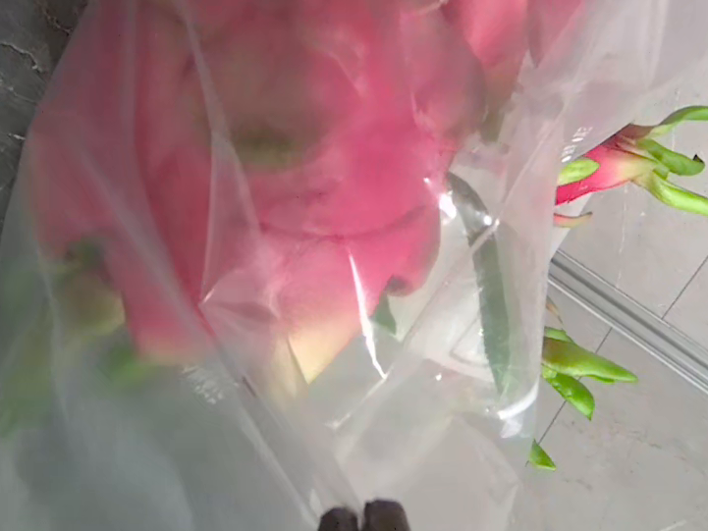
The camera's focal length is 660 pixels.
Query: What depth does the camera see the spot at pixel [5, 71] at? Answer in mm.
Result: 198 mm
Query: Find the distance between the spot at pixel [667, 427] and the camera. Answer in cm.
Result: 91.6 cm
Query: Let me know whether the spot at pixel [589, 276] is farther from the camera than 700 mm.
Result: yes
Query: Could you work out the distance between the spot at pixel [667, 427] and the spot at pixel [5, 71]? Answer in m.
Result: 0.927 m
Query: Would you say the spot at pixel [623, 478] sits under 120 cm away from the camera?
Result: yes
